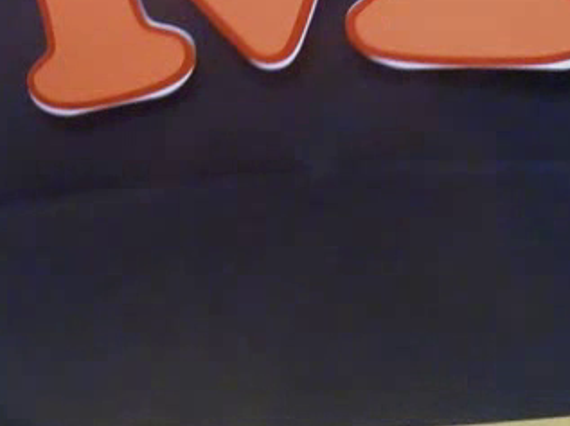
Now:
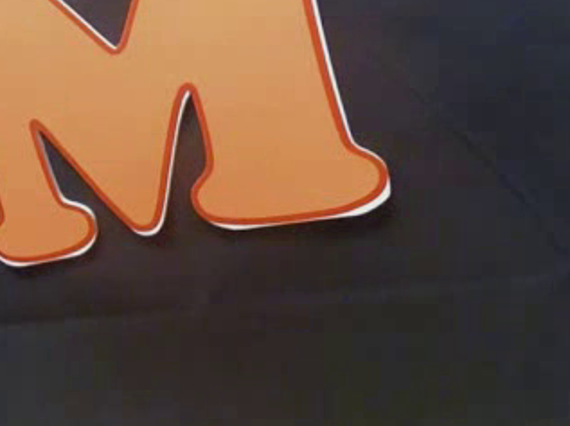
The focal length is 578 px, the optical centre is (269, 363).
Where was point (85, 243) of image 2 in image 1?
[175, 79]
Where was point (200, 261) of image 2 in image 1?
[334, 112]
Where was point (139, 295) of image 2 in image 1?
[237, 155]
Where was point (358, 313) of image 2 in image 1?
[529, 194]
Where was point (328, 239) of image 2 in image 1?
[512, 98]
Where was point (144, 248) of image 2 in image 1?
[260, 88]
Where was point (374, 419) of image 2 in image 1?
[512, 325]
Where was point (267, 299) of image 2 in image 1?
[420, 167]
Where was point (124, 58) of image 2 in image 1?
out of view
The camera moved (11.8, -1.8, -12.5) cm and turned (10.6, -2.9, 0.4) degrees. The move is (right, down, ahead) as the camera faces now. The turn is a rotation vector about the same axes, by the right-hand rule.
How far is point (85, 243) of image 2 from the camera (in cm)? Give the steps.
Match in image 1: (175, 79)
Lens distortion: too large to triangulate
Depth ≈ 48.5 cm
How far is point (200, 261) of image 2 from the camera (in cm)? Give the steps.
Match in image 1: (334, 112)
Lens distortion: too large to triangulate
Depth ≈ 47.6 cm
